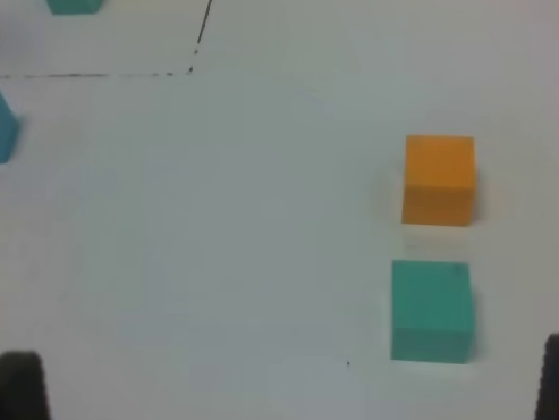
Pixel (47,41) sits deeper in the scene than pixel (154,370), by 7.7 inches.
Looking through the camera, the loose orange cube near (439,177) is about 16.2 inches away.
Depth comparison of pixel (96,70) and the loose teal-green cube near (431,310): the farther is pixel (96,70).
